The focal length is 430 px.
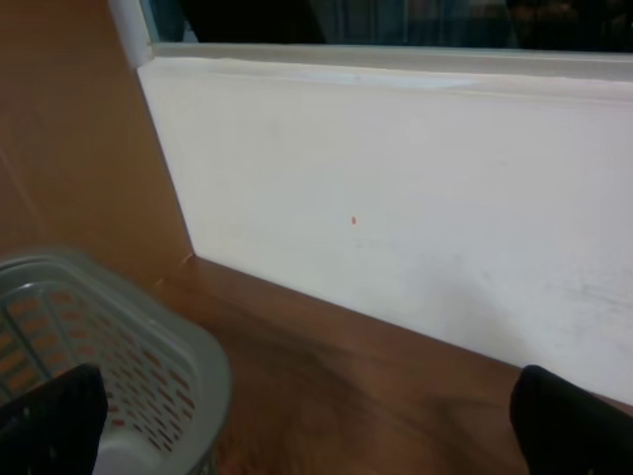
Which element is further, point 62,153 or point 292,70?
point 62,153

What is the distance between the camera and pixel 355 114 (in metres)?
0.489

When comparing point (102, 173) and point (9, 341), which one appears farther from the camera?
point (102, 173)

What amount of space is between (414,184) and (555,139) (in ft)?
0.494

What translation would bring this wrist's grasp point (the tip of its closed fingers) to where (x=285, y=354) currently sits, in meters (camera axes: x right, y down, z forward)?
(-0.042, 0.135, 0.524)

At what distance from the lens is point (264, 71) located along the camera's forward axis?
20.63 inches

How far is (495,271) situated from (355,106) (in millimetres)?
253

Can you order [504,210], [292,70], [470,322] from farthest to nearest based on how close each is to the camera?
[470,322] > [292,70] > [504,210]

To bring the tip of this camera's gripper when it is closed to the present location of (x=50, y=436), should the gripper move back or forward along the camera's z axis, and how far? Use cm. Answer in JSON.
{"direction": "back", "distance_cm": 1.9}

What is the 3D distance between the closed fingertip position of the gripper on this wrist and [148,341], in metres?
0.252

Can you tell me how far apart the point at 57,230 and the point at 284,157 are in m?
0.330

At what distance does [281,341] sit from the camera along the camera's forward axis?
63.8 cm

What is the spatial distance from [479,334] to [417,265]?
127 millimetres

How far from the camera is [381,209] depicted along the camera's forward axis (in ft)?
1.784

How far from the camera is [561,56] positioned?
0.394m

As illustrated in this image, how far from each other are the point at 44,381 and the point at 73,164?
0.296 m

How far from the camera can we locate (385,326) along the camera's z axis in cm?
64.5

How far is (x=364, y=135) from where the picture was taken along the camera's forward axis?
49.9 centimetres

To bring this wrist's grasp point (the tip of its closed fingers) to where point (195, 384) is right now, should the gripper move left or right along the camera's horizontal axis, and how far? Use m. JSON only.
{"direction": "left", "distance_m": 0.071}

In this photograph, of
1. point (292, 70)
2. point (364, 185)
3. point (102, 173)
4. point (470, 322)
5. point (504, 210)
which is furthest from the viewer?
point (102, 173)

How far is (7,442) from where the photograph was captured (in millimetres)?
65

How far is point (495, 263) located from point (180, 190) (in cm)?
51.4

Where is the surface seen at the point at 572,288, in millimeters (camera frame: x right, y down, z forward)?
(281, 56, 473)

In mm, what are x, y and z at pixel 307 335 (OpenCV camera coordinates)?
(-13, 147, 643)

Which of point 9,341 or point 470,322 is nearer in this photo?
point 9,341

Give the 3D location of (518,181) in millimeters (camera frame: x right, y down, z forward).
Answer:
(205, -57, 439)

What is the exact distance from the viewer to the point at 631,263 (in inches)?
16.84
